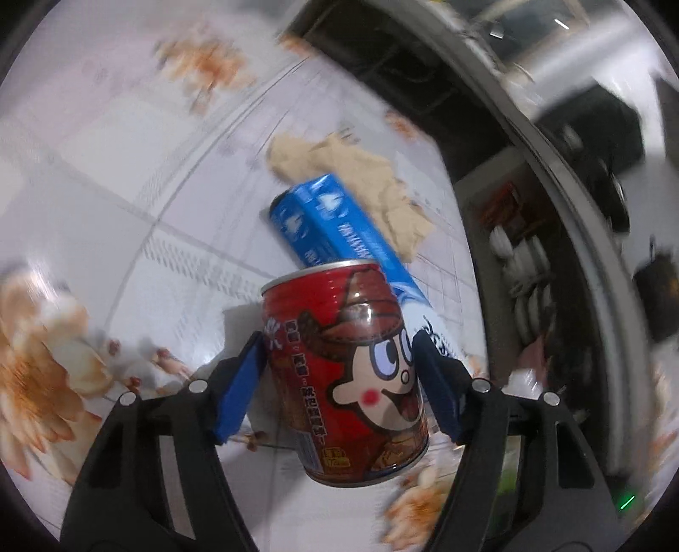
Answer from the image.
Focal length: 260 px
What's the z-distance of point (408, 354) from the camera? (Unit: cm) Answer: The estimated depth of point (408, 354) from the camera is 10 cm.
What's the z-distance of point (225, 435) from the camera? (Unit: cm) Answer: The estimated depth of point (225, 435) from the camera is 6 cm.
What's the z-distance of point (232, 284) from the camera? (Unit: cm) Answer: The estimated depth of point (232, 284) from the camera is 14 cm.
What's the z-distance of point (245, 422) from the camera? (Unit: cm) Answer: The estimated depth of point (245, 422) from the camera is 11 cm.
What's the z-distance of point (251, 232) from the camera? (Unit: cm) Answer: The estimated depth of point (251, 232) from the camera is 16 cm.
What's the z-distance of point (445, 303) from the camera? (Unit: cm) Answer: The estimated depth of point (445, 303) from the camera is 27 cm.
